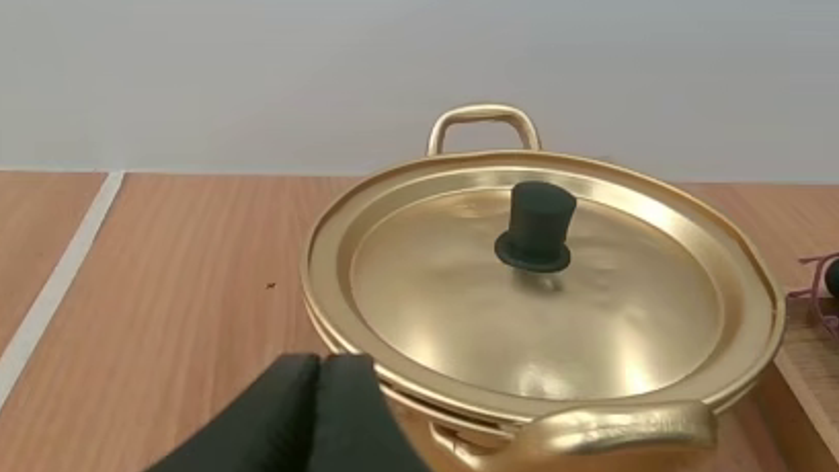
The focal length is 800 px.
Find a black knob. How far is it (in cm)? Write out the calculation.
Pixel: (544, 208)
Edge pixels: (530, 269), (540, 181)
Size in the image = √((540 - 530)² + (269 - 181)²) = 89 px
Real size ≈ 3.1 cm
Depth = focal length × real size / size in the image = 800 × 3.1 / 89 = 27.9 cm
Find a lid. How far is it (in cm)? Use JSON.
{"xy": [526, 284], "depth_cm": 27.2}
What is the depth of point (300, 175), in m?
0.497
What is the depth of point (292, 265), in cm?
41.1
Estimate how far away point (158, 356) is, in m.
0.345
